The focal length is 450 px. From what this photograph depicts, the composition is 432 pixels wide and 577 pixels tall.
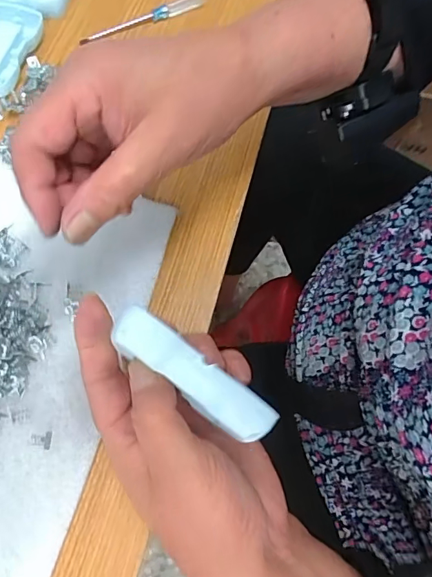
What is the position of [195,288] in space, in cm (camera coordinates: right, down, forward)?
(-1.5, 0.0, 31.6)

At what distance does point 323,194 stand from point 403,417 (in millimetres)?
372

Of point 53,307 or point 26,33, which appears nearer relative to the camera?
point 53,307

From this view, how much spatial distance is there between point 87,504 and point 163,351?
0.419 feet

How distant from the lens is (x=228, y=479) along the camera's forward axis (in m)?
0.202

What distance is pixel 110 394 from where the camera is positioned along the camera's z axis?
0.227 meters

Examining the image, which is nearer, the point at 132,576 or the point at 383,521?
the point at 132,576

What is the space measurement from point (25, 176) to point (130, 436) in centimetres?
13.6

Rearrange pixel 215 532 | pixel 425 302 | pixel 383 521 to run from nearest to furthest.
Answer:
pixel 215 532 → pixel 425 302 → pixel 383 521

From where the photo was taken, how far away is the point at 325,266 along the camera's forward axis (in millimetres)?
435

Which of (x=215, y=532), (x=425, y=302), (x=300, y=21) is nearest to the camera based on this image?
(x=215, y=532)

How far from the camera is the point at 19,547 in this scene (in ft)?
0.779

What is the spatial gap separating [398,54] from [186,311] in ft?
0.692

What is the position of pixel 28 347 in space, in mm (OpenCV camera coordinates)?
(-119, 38, 272)

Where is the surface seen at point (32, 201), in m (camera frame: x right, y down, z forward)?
(-0.089, -0.042, 0.209)

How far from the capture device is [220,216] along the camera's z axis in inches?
13.47

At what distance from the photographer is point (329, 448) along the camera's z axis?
1.163 feet

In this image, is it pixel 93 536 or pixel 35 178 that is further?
pixel 93 536

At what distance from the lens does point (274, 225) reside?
0.595 m

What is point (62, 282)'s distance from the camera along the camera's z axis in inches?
11.44

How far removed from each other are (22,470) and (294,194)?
447 millimetres

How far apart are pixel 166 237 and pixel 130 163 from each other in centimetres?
11.2

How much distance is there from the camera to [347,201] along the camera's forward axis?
22.82 inches
